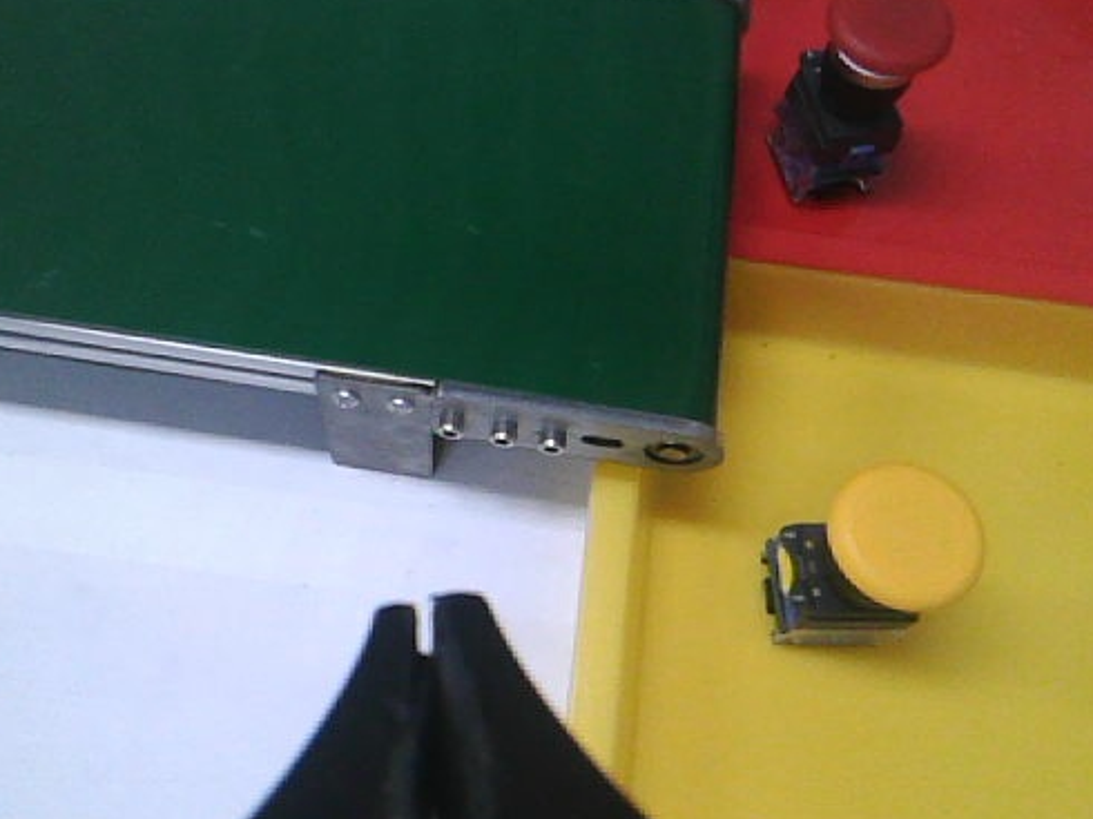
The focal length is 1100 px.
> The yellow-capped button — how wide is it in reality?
about 1.4 in
